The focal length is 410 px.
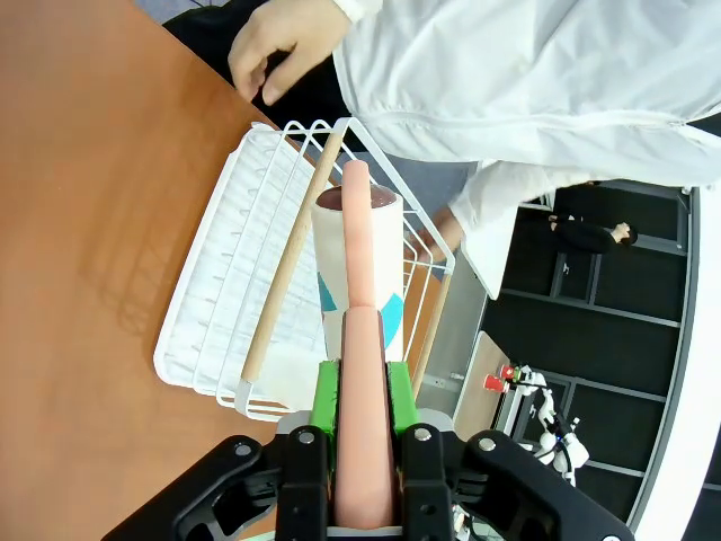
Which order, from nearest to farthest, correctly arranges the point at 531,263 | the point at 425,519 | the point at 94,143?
the point at 425,519, the point at 94,143, the point at 531,263

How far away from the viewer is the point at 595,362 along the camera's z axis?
3.88 m

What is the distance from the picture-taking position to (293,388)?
597mm

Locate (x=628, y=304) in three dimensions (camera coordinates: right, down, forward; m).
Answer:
(2.917, 0.307, 3.790)

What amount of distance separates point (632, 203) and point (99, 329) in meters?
5.03

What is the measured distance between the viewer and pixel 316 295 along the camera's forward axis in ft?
1.99

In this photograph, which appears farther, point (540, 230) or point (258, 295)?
point (540, 230)

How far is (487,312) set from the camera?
4.80 metres

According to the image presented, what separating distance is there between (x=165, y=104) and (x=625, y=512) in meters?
4.93

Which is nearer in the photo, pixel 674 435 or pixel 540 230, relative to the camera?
pixel 674 435

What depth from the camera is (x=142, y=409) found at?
38.0cm

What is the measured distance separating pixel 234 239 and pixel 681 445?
446.5 centimetres

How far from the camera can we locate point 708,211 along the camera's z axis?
318.2 centimetres

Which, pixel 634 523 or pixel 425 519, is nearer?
pixel 425 519

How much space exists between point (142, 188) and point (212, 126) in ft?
0.35

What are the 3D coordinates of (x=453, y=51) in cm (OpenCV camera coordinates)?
(11.8, -28.4, 45.4)

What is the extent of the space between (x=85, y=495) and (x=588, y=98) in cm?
73.7

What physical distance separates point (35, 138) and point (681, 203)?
5114 mm

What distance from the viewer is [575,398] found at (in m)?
3.92

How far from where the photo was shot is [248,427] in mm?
530

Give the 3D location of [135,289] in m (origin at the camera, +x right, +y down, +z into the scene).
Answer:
(-0.220, 0.012, 0.360)

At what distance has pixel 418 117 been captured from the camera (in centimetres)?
54.8

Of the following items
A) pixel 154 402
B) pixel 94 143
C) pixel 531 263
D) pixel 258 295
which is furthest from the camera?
pixel 531 263
